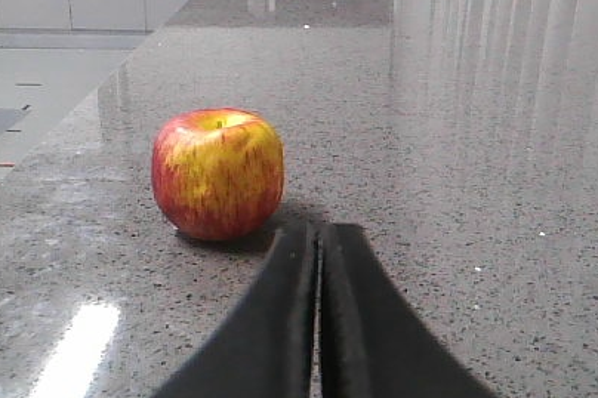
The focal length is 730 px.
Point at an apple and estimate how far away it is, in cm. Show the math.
Pixel: (215, 156)
Edge pixels: (151, 174), (283, 174)
Apparent size = 283 - 151 = 132 px
Physical size ≈ 7.0 cm
Depth = focal length · physical size / apparent size = 730 · 7.0 / 132 = 38.7 cm
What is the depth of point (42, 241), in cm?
40.0
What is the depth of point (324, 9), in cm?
101.3
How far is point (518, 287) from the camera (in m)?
0.365
